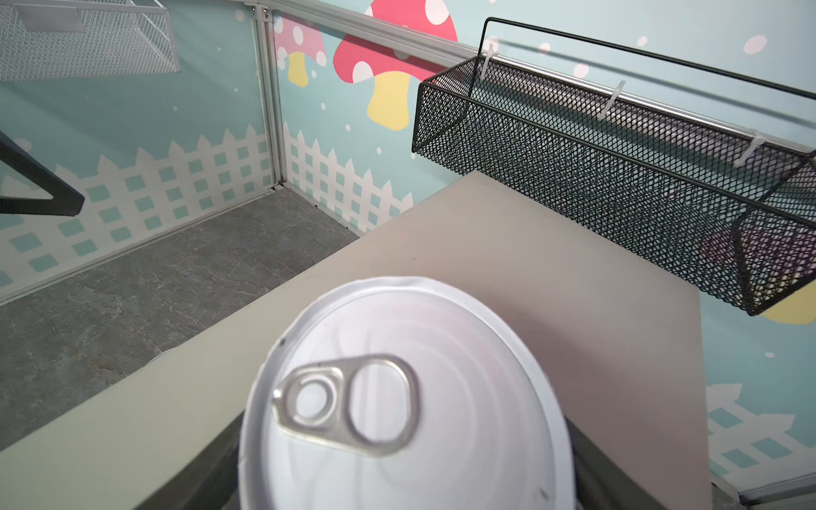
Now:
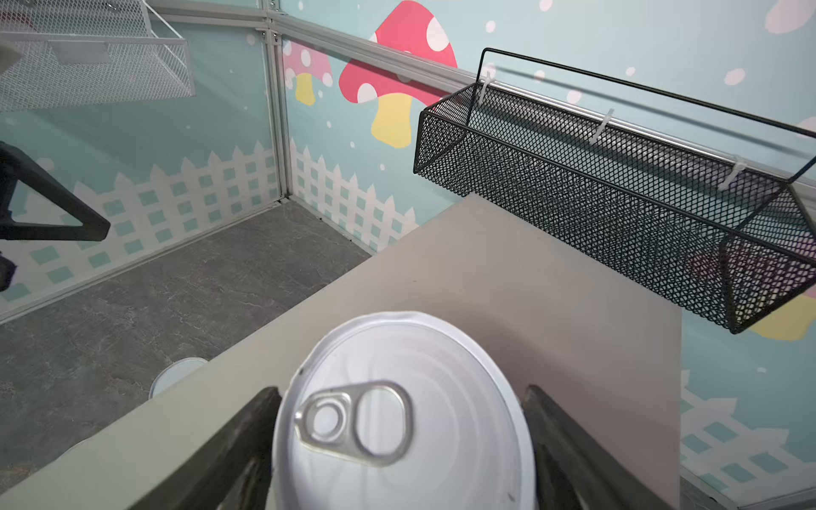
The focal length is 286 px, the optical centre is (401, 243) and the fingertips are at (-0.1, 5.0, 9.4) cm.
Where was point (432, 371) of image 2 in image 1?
[442, 344]
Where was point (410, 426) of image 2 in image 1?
[417, 409]
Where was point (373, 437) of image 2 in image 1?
[370, 421]
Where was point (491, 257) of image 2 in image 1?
[496, 234]
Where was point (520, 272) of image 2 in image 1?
[527, 250]
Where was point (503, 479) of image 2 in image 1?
[533, 474]
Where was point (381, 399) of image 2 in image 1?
[381, 375]
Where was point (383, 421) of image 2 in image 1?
[383, 402]
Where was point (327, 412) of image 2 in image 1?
[313, 391]
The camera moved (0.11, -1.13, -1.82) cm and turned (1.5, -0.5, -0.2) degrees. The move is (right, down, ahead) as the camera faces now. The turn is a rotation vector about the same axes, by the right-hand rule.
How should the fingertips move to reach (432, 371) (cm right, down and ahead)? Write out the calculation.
Same point in image 1: (442, 344)
Lens distortion: small, but non-square pixels can throw off triangulation
Depth by eye: about 8.4 cm
Right of the camera: about 0.9 cm
Down from the camera: about 3.5 cm
From the fingertips = (right, down, depth) - fingertips = (0.9, 3.5, 8.4) - (-0.1, 5.0, 9.4) = (1.0, -1.5, -1.0) cm
If I closed now, would that point be between the fingertips? maybe
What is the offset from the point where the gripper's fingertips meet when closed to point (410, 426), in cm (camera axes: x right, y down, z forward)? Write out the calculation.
Same point in image 1: (417, 409)
Lens distortion: small
Without the rotation = (417, 409) rotated by (-1.5, 0.5, 0.2) degrees = (419, 419)
Disparity in x = 419 - 410 = 9 px, too small to triangulate
Depth by eye: about 8.1 cm
Right of the camera: about 0.3 cm
Down from the camera: about 4.9 cm
From the fingertips = (right, down, depth) - fingertips = (0.3, 4.9, 8.1) - (-0.1, 5.0, 9.4) = (0.4, -0.1, -1.3) cm
If I closed now, would that point be between the fingertips? yes
